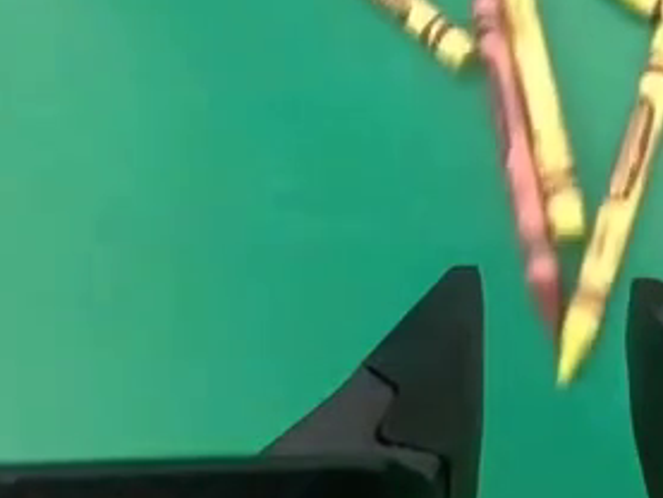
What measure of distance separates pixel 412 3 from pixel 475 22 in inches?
0.71

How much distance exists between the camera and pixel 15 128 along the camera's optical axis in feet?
0.869

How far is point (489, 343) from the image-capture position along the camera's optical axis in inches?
7.83

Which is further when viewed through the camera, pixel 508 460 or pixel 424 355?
pixel 508 460

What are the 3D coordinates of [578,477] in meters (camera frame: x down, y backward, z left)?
(0.056, -0.187, -0.060)

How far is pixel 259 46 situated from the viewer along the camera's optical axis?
0.237 metres

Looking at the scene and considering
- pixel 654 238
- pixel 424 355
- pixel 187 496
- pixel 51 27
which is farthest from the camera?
pixel 51 27

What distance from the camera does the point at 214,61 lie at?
0.242 meters

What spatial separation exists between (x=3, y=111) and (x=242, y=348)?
0.113 metres

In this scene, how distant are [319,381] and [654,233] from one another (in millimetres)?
96

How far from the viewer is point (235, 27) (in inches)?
9.47

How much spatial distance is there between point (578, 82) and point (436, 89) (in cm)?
3.9

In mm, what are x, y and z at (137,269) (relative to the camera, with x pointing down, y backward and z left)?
(5, -243, 55)

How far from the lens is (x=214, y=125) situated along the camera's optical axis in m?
0.240

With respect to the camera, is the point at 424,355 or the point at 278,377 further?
the point at 278,377

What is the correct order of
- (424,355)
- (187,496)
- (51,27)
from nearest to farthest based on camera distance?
1. (187,496)
2. (424,355)
3. (51,27)

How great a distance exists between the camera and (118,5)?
0.257m

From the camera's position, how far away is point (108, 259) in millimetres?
247

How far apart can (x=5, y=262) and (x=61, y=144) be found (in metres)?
0.039

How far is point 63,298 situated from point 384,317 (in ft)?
0.326

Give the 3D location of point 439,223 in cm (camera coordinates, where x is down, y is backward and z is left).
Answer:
(-0.7, -20.9, -2.9)

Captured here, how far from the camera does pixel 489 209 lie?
202 mm

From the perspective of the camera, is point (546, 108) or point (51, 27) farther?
point (51, 27)
